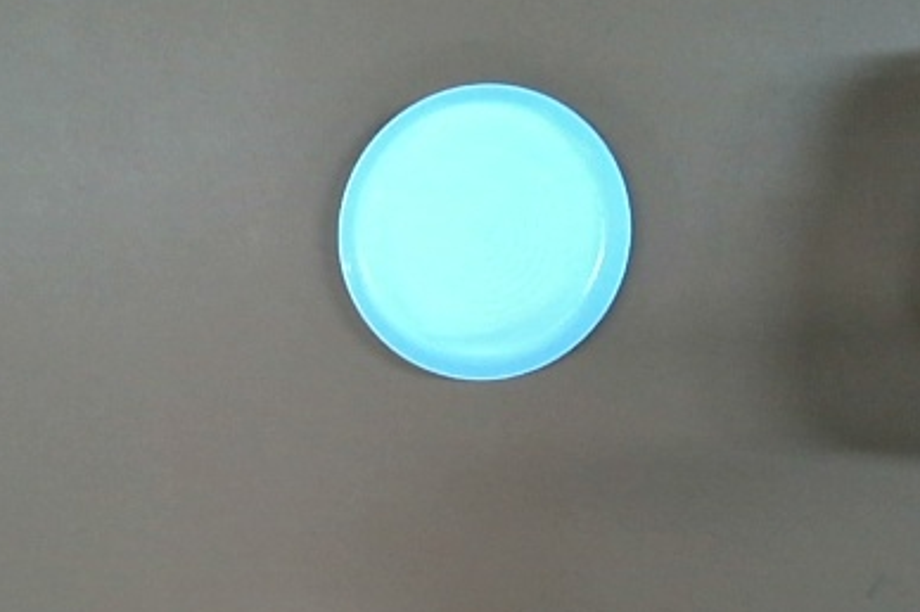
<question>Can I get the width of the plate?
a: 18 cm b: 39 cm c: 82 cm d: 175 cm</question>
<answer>a</answer>
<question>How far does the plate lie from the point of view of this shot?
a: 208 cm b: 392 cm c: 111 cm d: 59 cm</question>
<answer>d</answer>
